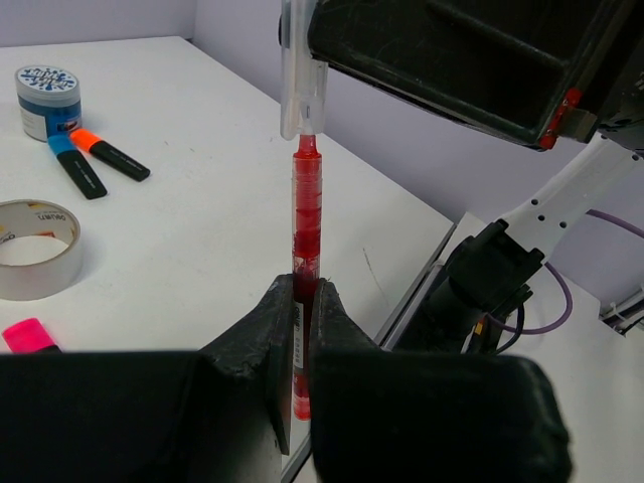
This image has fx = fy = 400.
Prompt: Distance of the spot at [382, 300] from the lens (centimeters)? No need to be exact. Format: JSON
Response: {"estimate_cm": 51}

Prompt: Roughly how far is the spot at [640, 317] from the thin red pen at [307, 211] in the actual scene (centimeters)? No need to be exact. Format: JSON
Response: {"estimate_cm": 73}

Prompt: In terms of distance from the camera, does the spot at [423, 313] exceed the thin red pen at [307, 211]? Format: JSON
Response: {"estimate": true}

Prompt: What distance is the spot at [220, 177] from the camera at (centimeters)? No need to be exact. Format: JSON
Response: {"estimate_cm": 56}

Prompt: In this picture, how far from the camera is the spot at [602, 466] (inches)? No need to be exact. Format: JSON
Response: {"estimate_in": 18}

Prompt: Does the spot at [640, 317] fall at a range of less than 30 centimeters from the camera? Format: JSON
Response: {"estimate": false}

